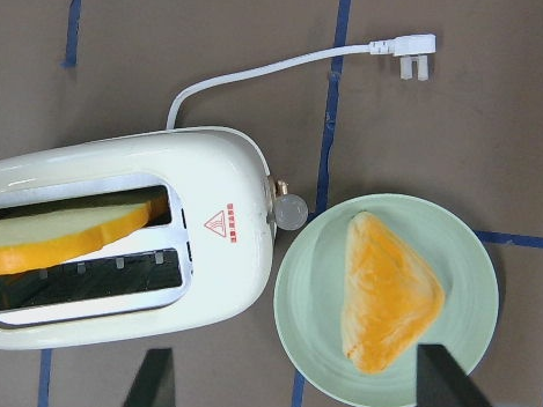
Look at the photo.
- How far should the end effector advance along its axis to be level with the toaster at 188,272?
- 18 cm
- The toaster at 188,272, left or right of the fingertips, and how much?
- left by 5 cm
